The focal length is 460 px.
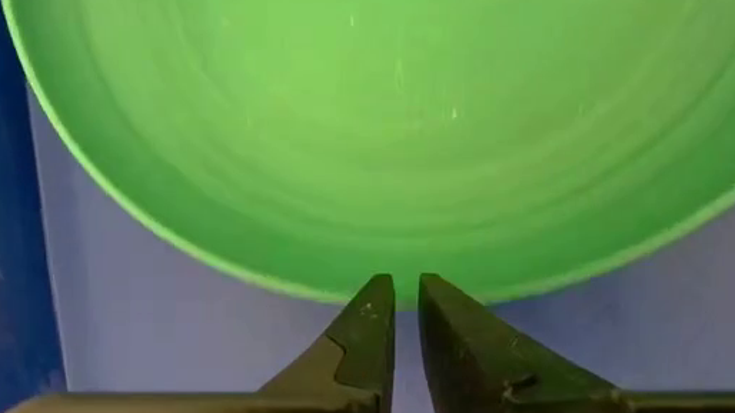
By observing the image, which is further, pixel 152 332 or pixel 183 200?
pixel 152 332

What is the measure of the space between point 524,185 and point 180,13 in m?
0.126

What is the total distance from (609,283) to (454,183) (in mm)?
53

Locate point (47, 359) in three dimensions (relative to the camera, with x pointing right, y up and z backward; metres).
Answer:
(-0.118, -0.057, -0.167)

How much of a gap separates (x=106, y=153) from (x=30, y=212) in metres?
0.064

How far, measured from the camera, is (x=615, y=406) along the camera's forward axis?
0.114 ft

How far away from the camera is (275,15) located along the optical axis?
156 mm

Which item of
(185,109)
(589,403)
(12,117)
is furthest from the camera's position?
(12,117)

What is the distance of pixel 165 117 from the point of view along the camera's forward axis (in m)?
0.150

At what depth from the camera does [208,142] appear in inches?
5.87

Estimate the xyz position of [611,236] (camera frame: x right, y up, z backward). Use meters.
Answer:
(0.058, -0.007, -0.111)

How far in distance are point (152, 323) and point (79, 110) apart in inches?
2.92

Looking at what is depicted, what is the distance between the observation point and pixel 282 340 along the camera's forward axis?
15.1cm

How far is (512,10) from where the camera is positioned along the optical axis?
0.141 m

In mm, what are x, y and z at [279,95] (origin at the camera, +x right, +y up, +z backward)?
(-29, 37, -153)

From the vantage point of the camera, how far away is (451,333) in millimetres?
76

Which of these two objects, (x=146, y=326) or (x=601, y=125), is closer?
(x=601, y=125)

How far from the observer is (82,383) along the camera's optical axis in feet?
0.536

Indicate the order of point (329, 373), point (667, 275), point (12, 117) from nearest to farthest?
point (329, 373), point (667, 275), point (12, 117)

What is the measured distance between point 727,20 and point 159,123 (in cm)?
16.6

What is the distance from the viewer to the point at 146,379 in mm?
159

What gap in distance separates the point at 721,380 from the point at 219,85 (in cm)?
17.4
